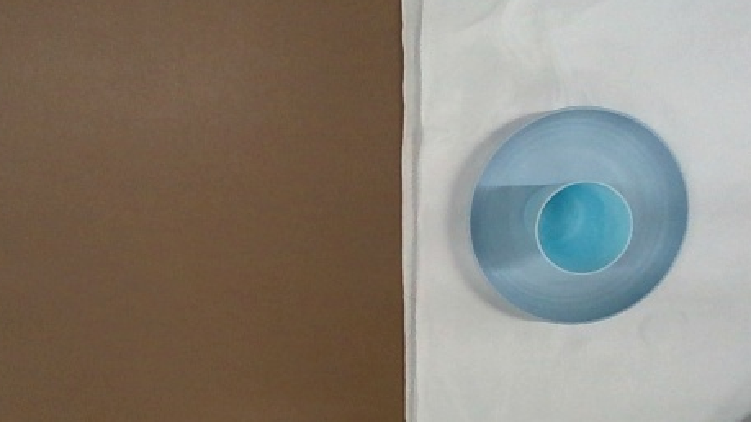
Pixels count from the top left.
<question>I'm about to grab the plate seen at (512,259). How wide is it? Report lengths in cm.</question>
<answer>roughly 19.8 cm</answer>
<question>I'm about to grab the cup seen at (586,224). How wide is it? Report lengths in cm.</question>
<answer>roughly 8.2 cm</answer>
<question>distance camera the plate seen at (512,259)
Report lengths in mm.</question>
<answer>roughly 594 mm</answer>
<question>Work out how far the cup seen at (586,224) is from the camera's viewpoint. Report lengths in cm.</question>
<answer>roughly 58.5 cm</answer>
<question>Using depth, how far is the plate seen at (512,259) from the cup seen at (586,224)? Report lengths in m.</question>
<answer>roughly 0.074 m</answer>
